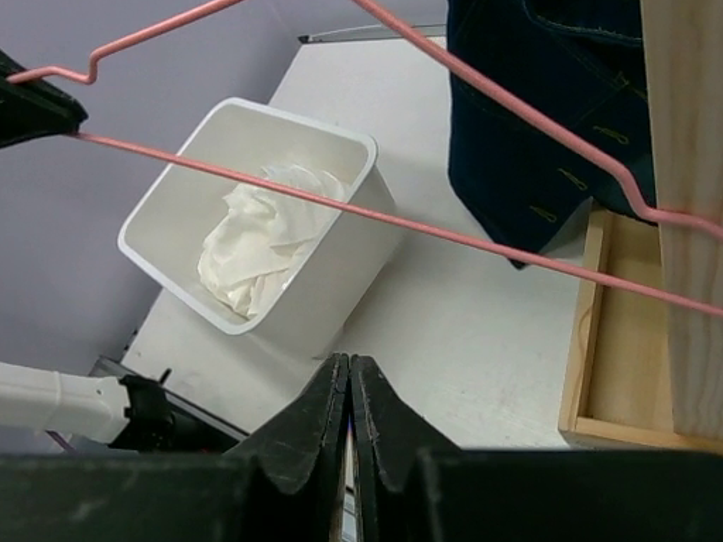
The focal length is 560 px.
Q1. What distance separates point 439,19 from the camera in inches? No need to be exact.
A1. 38 inches.

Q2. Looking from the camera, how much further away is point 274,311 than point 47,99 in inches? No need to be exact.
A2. 12 inches.

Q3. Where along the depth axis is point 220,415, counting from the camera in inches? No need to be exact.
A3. 30 inches.

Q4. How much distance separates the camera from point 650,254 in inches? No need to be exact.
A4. 23 inches.

